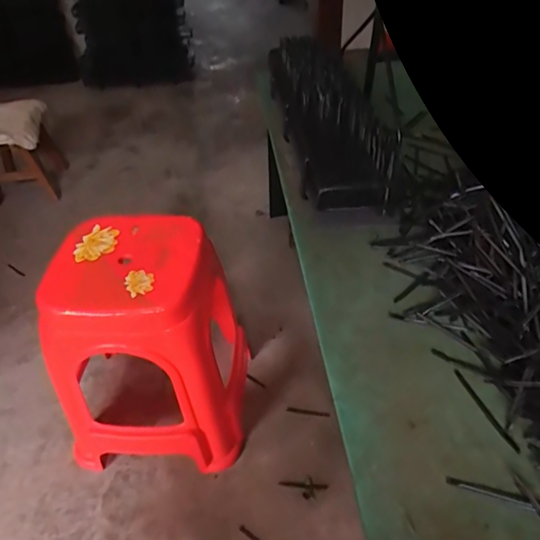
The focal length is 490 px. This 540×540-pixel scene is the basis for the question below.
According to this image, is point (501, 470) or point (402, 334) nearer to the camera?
point (501, 470)

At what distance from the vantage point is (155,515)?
1.02 meters

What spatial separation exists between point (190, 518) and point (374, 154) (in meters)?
0.80

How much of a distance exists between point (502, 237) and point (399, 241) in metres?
0.16

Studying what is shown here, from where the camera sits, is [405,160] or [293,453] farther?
[293,453]

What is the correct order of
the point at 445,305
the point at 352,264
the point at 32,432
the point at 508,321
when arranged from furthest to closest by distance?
1. the point at 32,432
2. the point at 352,264
3. the point at 445,305
4. the point at 508,321

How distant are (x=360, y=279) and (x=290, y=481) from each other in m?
0.59

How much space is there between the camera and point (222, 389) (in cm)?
102.2

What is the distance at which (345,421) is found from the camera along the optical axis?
0.51 meters

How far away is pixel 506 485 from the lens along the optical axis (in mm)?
457

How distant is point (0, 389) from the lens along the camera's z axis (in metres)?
1.28

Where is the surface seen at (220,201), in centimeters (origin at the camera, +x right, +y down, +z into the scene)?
(-17.3, -23.9, 169.0)

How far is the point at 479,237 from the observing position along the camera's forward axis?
0.62m

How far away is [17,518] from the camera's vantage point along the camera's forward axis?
1.03 m

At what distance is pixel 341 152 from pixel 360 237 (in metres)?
0.15

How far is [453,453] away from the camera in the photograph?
48.2 centimetres

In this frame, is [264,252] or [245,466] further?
[264,252]

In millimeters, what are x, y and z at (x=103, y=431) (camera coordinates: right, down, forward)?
(-346, 335, 1008)

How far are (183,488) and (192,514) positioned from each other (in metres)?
0.06

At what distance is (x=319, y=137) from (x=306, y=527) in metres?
0.76

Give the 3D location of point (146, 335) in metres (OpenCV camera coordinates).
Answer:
(-0.219, 0.116, 0.864)

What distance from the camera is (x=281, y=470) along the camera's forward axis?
1.07 meters

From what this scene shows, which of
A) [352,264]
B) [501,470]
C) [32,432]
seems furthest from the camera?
[32,432]
